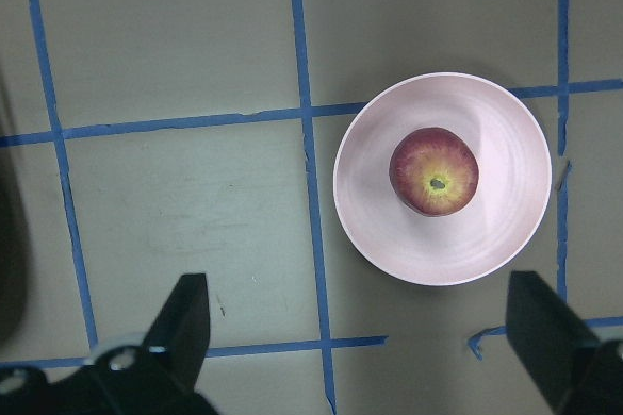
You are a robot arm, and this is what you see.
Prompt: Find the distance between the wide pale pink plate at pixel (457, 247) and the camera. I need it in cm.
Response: about 48.5 centimeters

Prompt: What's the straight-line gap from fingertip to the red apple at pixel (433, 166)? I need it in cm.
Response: about 26.3 centimeters

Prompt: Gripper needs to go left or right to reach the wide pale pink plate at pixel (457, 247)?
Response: right

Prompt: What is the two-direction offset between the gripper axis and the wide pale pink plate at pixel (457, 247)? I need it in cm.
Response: 11.4 centimeters to the right, then 10.7 centimeters down

